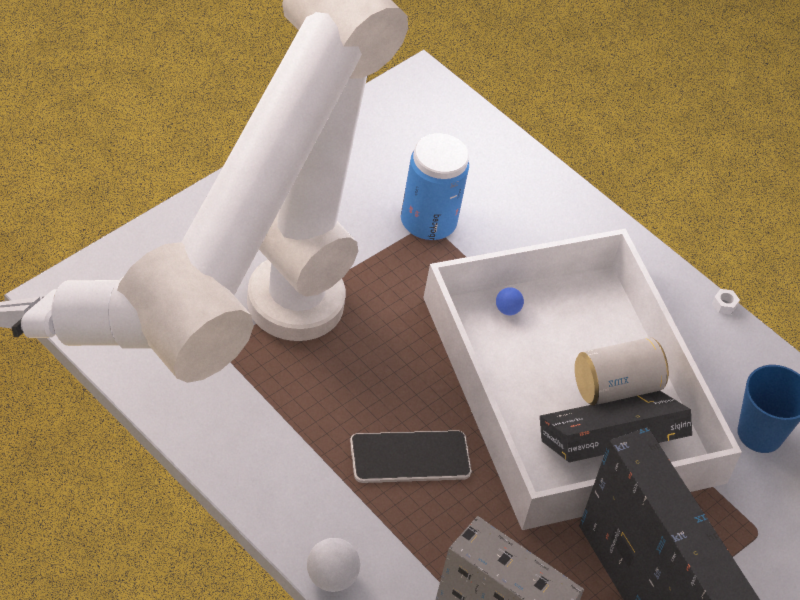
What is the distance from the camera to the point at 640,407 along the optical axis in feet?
8.204

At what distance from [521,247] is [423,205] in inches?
6.06

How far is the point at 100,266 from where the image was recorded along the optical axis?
2626 millimetres

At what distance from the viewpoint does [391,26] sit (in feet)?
7.219

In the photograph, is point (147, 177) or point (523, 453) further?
point (147, 177)

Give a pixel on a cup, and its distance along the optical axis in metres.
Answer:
(769,408), 2.579 metres

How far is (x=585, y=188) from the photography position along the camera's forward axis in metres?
2.832

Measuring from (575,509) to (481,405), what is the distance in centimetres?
19.0

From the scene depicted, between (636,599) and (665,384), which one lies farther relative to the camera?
(665,384)

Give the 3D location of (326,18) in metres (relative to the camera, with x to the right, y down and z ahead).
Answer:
(-0.086, -0.328, 2.174)

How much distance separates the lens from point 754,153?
4.262m

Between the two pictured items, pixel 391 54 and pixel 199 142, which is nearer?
pixel 391 54

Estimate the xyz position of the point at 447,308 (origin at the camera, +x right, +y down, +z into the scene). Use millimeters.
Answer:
(65, 12, 2562)

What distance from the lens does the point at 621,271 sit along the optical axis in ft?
8.875

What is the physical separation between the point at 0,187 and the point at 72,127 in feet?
0.758

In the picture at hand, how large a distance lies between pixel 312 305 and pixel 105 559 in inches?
40.77

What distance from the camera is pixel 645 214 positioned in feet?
13.456

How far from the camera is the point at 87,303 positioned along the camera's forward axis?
2.017m
